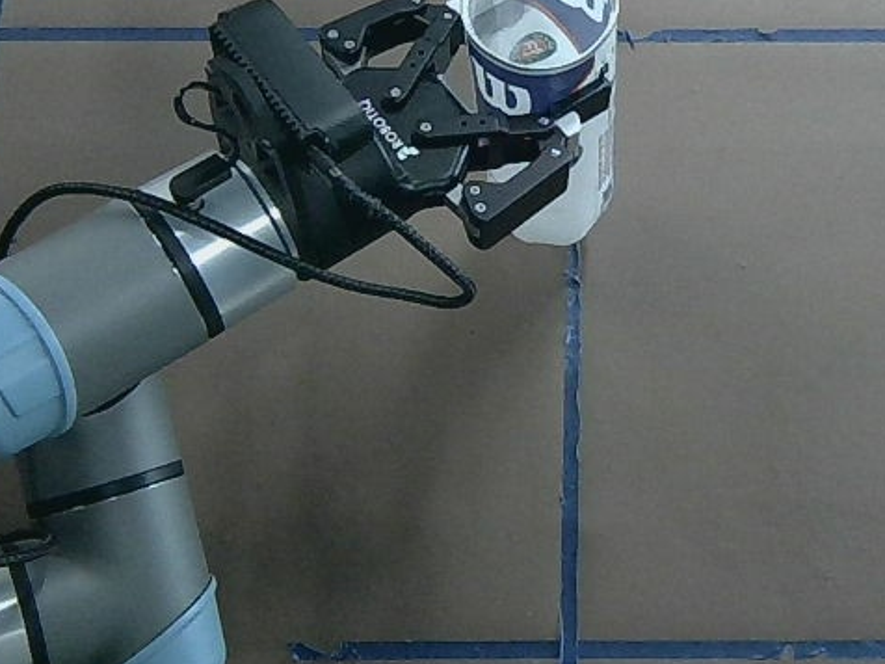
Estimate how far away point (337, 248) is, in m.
0.605
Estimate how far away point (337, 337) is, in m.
0.822
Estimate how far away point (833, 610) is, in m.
0.764
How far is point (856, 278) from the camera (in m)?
0.837
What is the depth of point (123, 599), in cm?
61.3
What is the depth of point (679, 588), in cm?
76.7
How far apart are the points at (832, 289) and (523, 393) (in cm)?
20.7
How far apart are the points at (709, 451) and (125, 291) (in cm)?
38.3
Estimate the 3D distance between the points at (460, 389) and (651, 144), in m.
0.205
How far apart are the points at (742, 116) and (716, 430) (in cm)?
21.4
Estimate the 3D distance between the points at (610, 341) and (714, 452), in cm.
9.5
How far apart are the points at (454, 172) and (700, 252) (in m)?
0.265
